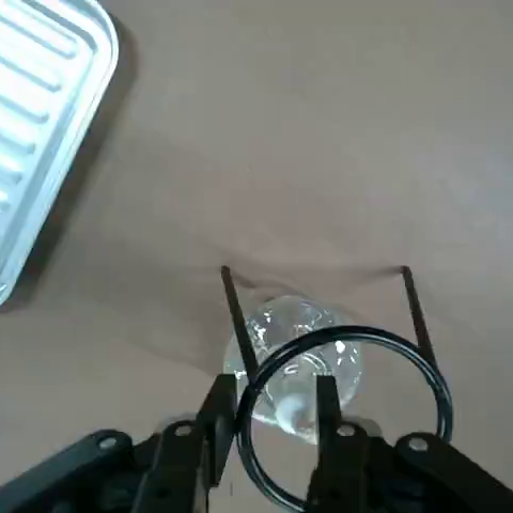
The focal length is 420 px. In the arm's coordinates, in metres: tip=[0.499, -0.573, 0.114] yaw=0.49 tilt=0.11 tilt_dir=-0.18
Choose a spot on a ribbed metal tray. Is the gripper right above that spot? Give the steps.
Ribbed metal tray: pixel (35, 59)
Where the gripper would land: (275, 306)
Offset right in the picture ≈ -0.132 m
Offset up in the picture ≈ 0.148 m
Picture right, in the arm's axes = (cos(yaw), sin(yaw)) = (cos(0.49), sin(0.49)) = (0.882, 0.471)
Picture up, in the arm's axes = (-sin(yaw), cos(yaw)) = (-0.471, 0.882)
Move = offset right × picture right + offset up × picture up = -0.132 × (0.882, 0.471) + 0.148 × (-0.471, 0.882) = (-0.186, 0.068) m
New position = tip + move = (0.499, -0.573) + (-0.186, 0.068) = (0.313, -0.505) m
Length of the move = √((-0.186)² + 0.068²) = 0.198 m
Lined up (within 0.02 m)? 0.198 ≥ 0.02, so no
